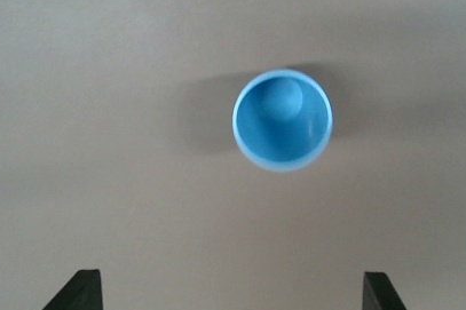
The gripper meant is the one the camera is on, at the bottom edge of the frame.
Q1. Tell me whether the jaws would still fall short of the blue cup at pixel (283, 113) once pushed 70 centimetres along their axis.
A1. no

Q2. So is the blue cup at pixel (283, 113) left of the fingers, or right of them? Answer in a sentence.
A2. For alignment with the blue cup at pixel (283, 113), the direction of travel is right.

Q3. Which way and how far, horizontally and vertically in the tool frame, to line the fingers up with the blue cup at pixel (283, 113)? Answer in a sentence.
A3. The in-plane displacement from the gripper axis to the blue cup at pixel (283, 113) amounts to 3.3 centimetres right and 5.4 centimetres up.

